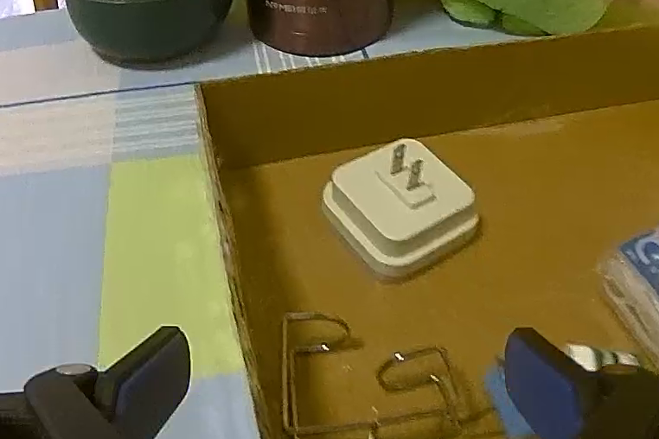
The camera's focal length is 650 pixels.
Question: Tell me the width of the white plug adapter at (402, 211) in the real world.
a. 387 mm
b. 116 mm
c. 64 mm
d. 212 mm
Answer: c. 64 mm

